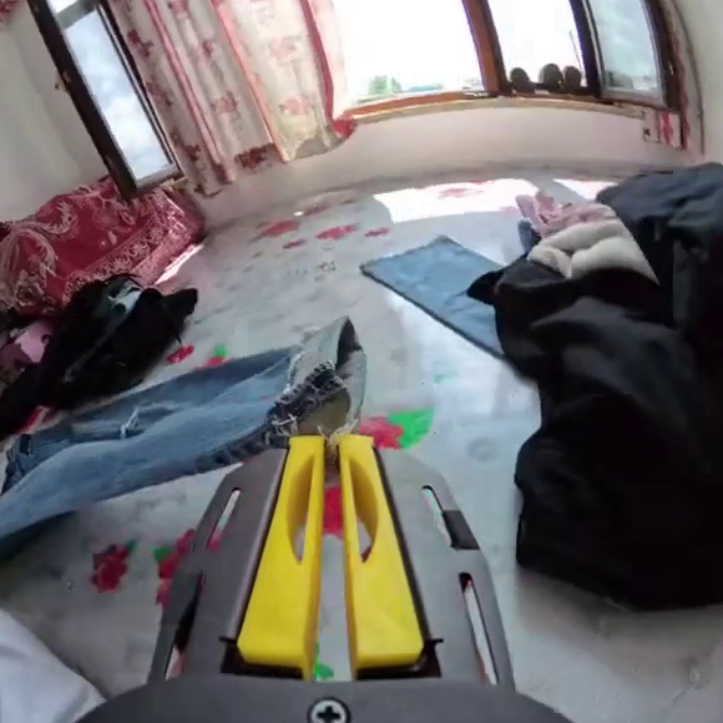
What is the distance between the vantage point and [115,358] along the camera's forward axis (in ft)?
2.29

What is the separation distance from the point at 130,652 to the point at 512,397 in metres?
0.58

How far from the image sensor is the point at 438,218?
1.16m

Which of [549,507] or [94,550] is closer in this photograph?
[549,507]

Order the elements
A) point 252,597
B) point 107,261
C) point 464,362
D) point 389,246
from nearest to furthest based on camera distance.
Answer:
point 252,597
point 464,362
point 389,246
point 107,261

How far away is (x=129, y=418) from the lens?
607 mm

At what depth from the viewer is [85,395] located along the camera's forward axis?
2.354 feet

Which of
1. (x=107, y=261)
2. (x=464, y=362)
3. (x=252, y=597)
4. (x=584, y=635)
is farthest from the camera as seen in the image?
(x=107, y=261)

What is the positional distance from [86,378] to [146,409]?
25.4 cm

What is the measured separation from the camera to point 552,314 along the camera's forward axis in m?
0.46

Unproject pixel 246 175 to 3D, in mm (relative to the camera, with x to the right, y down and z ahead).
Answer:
(-558, -1000, 1682)

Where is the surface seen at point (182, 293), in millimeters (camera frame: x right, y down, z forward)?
(-486, -209, 901)

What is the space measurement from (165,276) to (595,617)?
1.84 meters

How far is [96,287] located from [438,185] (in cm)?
145.5

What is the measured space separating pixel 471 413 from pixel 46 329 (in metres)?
1.48

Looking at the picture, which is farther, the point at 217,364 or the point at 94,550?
the point at 217,364

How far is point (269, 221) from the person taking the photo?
66.99 inches

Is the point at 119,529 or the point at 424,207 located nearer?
the point at 119,529

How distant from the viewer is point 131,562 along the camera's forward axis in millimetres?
348

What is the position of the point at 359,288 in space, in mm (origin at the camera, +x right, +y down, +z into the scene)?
(-2, -171, 826)

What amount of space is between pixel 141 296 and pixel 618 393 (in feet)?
3.04

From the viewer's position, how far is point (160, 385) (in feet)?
2.25

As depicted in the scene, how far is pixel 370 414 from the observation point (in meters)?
0.48
